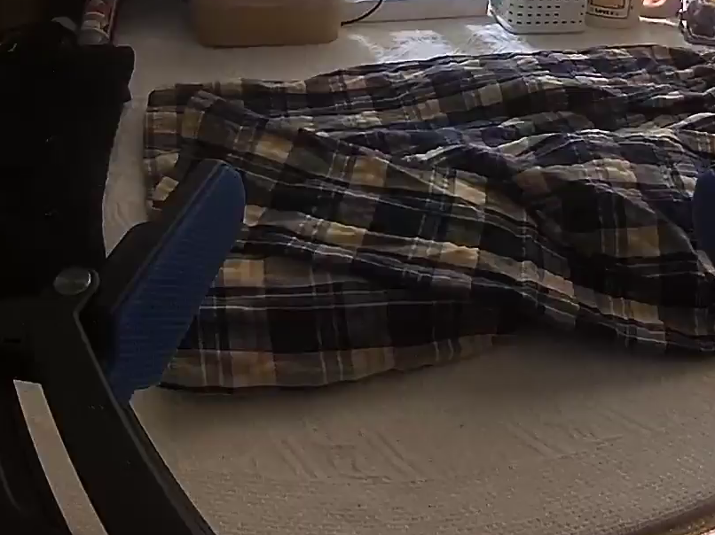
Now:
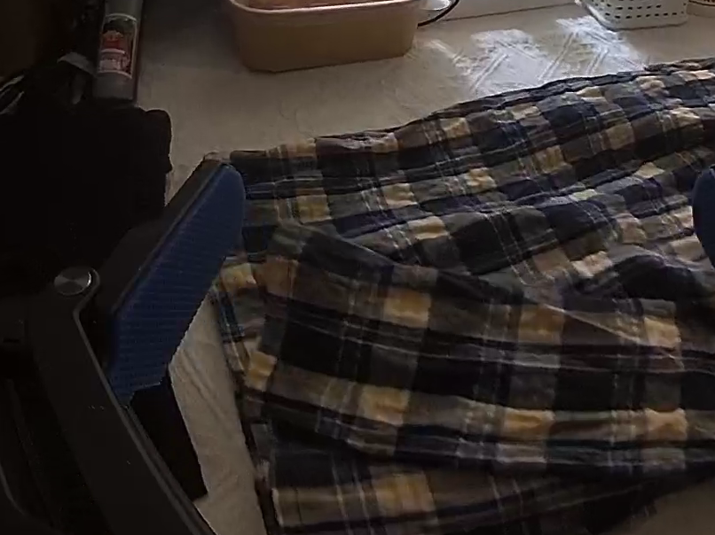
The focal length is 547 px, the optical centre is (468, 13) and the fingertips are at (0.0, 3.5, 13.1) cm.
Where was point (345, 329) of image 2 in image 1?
[228, 158]
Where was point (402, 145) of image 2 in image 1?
[309, 90]
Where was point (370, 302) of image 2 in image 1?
[248, 141]
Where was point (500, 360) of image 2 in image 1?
[334, 190]
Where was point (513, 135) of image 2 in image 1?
[399, 89]
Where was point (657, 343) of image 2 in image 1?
[462, 196]
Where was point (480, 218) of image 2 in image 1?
[358, 134]
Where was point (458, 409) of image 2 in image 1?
[297, 219]
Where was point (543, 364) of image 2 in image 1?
[366, 197]
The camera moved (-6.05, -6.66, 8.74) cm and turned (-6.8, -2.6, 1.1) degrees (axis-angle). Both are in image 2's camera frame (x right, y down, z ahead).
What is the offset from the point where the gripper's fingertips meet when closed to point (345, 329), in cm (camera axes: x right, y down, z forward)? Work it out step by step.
Same point in image 1: (228, 158)
Lens distortion: too large to triangulate
Depth by eye ≈ 16.4 cm
Right of the camera ≈ -4.3 cm
Down from the camera ≈ 11.0 cm
From the fingertips = (right, down, depth) − fingertips = (-4.3, 11.0, 16.4) − (0.0, 3.5, 13.1) = (-4.3, 7.5, 3.3) cm
Would closing now pinch that exact spot? no
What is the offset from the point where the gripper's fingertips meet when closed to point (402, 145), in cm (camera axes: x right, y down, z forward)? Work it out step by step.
Same point in image 1: (309, 90)
Lens distortion: small
With the camera's turn undone = (309, 90) rotated by (6.8, 2.6, -1.1) degrees = (338, 27)
Parallax in y = 27 − 145 = -118 px
Pixels from centre = 27 − 13 = 14 px
Depth = (focal length × move down − pixels from centre × move ahead) / parallax = (547 × (-6.66) − 14 × 8.74) / (-118) = (-3643.02 − 122.36) / (-118) = -3765.38 / (-118) = 31.9 cm
Right of the camera ≈ -4.0 cm
Down from the camera ≈ 8.0 cm
From the fingertips = (right, down, depth) − fingertips = (-4.0, 8.0, 31.9) − (0.0, 3.5, 13.1) = (-4.0, 4.5, 18.8) cm
Would closing now pinch that exact spot? no
